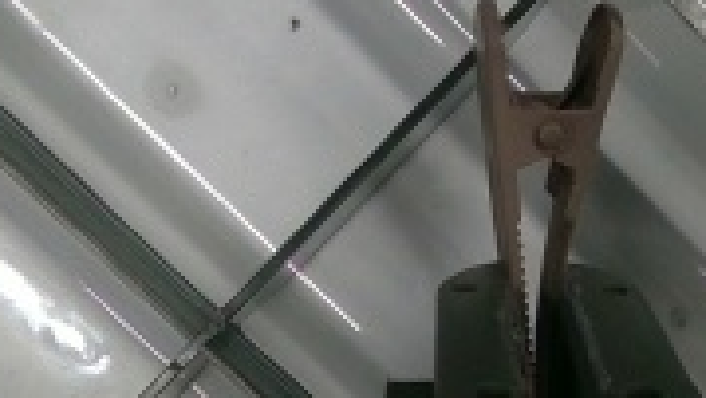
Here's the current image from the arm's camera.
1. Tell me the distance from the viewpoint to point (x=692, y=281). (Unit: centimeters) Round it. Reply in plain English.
From the lens, point (x=692, y=281) is about 12 centimeters away.
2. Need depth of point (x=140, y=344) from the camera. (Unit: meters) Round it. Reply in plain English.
Relative to the camera, point (x=140, y=344) sits at a depth of 0.13 meters.
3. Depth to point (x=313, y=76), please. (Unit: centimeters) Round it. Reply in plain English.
Point (x=313, y=76) is at a depth of 13 centimeters.
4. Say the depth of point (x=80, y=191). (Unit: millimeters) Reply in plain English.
From the viewpoint of this photo, point (x=80, y=191) is 128 millimeters away.
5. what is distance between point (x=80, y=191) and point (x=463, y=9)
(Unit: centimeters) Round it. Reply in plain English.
Measured point to point, point (x=80, y=191) and point (x=463, y=9) are 6 centimeters apart.
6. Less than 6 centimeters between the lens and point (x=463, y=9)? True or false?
False.
